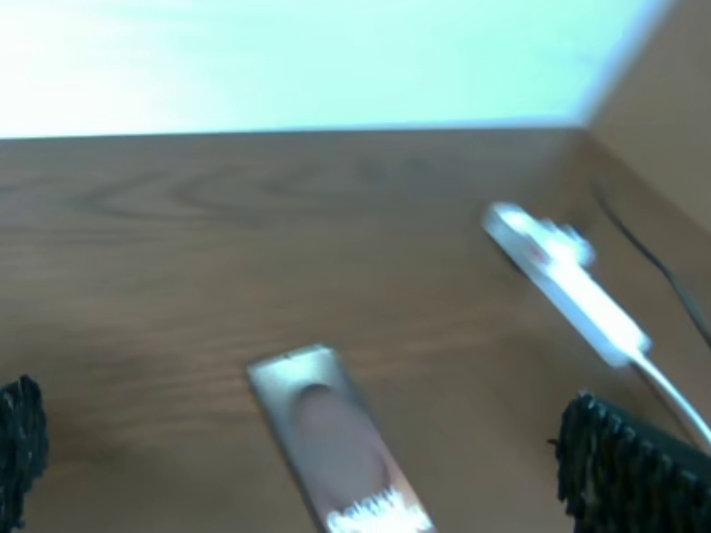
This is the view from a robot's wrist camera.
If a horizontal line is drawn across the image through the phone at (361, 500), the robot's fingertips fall above it.
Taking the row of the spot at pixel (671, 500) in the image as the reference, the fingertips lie above it.
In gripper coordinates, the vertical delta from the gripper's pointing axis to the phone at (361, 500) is 27 cm down.
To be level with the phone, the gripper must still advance 19 cm.
